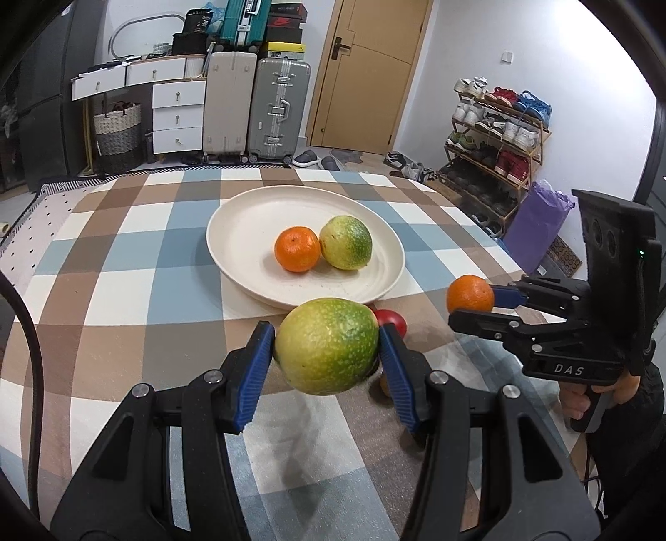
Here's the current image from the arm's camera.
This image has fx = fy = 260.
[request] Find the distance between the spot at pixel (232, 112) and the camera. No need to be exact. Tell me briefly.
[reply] From the lens, the spot at pixel (232, 112) is about 133 centimeters away.
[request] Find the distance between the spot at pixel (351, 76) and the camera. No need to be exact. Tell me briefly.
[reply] From the lens, the spot at pixel (351, 76) is about 178 centimeters away.
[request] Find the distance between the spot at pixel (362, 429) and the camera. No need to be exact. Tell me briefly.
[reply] From the lens, the spot at pixel (362, 429) is about 14 centimeters away.
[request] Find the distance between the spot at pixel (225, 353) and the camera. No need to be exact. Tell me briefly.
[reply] From the lens, the spot at pixel (225, 353) is about 16 centimeters away.
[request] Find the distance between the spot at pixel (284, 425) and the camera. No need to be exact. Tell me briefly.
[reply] From the lens, the spot at pixel (284, 425) is about 13 centimeters away.
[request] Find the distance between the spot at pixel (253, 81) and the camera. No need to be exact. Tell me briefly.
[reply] From the lens, the spot at pixel (253, 81) is about 125 centimeters away.
